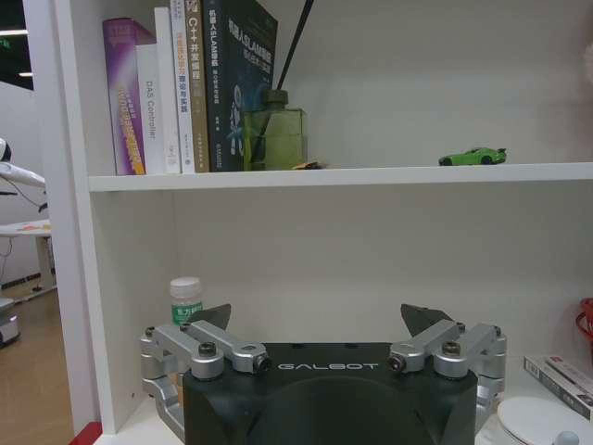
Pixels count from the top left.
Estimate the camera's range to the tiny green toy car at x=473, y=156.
0.466 m
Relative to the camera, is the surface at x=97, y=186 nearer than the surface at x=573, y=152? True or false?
true
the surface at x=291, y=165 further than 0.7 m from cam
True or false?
false
